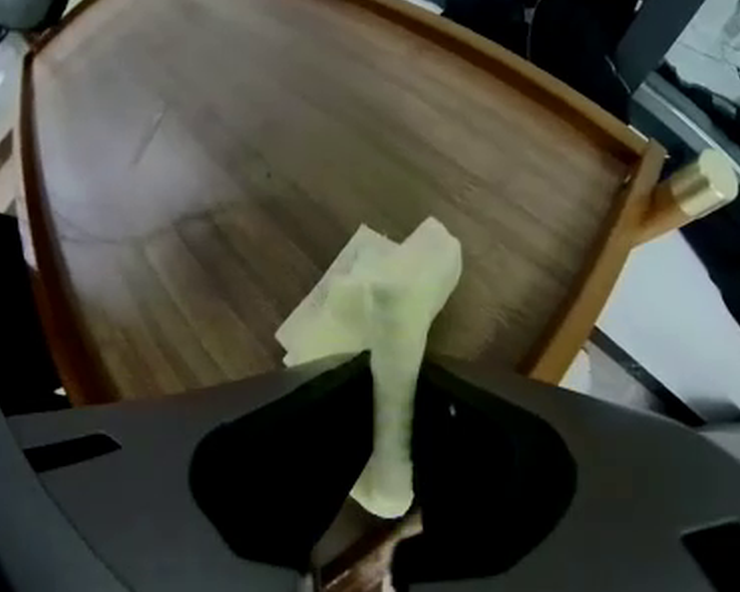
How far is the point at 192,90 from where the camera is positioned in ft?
0.516

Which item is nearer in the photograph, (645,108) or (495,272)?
(495,272)

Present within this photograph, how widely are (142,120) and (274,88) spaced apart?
10.3 centimetres

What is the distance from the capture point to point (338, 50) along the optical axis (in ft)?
0.486

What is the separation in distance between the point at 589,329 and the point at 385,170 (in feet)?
0.369

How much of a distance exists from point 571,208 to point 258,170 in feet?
0.520

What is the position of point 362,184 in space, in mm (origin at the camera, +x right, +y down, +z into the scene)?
(-4, -52, 135)

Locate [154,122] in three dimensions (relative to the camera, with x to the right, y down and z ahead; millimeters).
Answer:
(-149, -106, 157)

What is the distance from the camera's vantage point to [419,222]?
0.129 m

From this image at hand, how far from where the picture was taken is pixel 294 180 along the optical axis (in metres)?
0.139

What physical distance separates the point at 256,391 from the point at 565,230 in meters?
0.136

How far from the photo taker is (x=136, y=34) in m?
0.178

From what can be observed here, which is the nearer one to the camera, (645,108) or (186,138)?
(186,138)

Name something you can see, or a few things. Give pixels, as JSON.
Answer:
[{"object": "pale yellow cloth", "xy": [373, 297]}]

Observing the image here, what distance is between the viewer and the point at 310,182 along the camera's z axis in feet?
0.454

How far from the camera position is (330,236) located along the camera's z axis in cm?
13.4

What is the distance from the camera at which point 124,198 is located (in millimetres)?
150

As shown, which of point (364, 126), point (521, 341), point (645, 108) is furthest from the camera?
point (645, 108)
